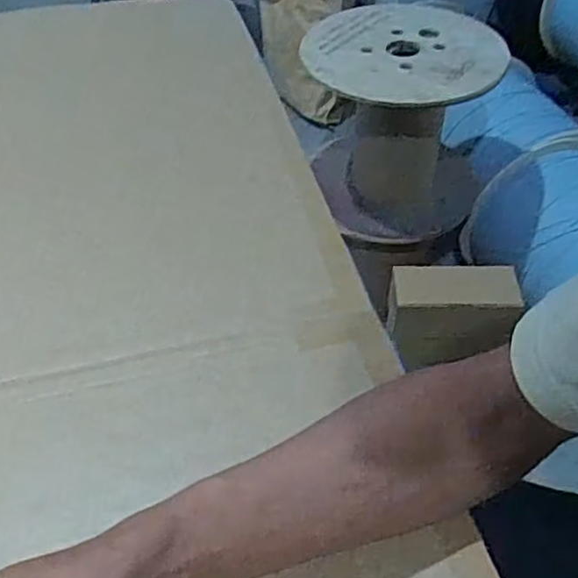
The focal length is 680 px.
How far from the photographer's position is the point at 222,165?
70.1cm

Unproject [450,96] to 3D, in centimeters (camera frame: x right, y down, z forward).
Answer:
(25.6, -30.5, 109.5)

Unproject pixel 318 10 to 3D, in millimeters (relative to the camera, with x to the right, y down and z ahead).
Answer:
(85, -802, 1980)

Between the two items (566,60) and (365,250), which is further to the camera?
(566,60)

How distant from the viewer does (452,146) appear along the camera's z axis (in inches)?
57.30

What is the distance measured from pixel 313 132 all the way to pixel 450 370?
5.346ft

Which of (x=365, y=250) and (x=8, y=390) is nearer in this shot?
(x=8, y=390)

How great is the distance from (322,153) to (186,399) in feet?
3.140

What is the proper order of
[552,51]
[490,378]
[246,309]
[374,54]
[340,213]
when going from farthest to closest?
[552,51] → [340,213] → [374,54] → [246,309] → [490,378]

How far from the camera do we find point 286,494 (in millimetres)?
366

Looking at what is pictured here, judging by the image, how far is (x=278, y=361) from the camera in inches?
20.51

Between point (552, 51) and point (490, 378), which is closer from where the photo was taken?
point (490, 378)

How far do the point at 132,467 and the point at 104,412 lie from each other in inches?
2.01

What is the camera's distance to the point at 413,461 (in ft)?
1.277

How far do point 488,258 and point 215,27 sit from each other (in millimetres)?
630

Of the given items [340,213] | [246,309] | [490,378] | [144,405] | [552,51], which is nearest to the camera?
[490,378]

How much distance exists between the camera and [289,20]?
187.2cm

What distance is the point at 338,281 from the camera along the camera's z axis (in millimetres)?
574

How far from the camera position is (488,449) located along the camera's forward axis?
40.4cm

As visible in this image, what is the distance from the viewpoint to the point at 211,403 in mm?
493

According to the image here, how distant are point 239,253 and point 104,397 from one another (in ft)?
0.586

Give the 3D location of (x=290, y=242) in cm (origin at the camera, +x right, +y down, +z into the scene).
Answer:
(0.1, -4.2, 61.3)

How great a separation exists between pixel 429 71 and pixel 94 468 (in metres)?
0.905
